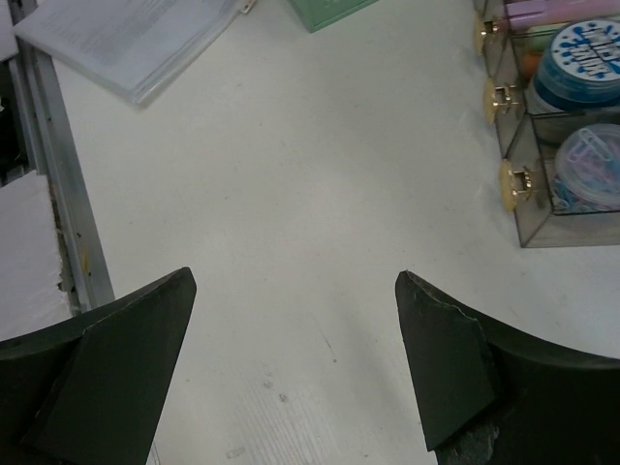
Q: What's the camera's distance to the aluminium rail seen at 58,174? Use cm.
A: 43.7 cm
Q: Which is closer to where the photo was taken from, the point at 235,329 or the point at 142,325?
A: The point at 142,325
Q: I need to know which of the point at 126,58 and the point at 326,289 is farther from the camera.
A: The point at 126,58
